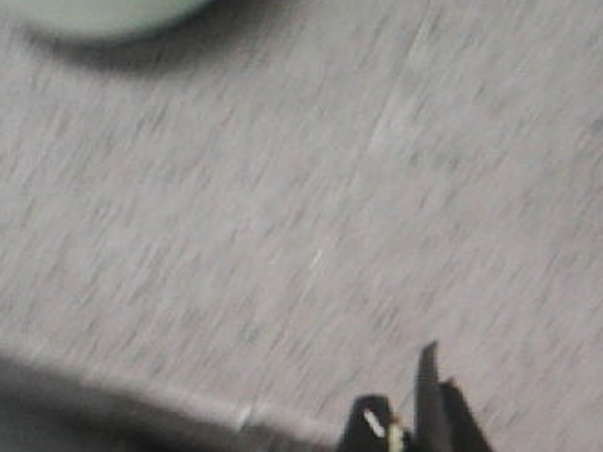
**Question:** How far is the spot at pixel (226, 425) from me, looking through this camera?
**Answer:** 29.0 cm, roughly.

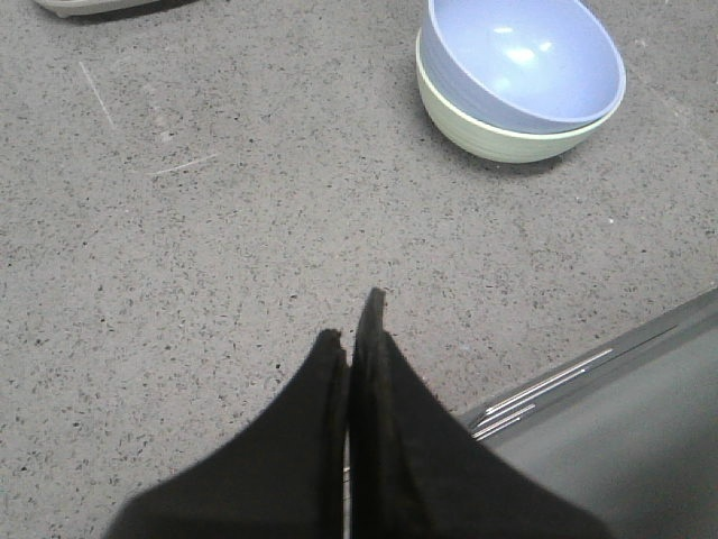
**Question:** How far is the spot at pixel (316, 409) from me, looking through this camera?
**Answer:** 8.1 cm, roughly.

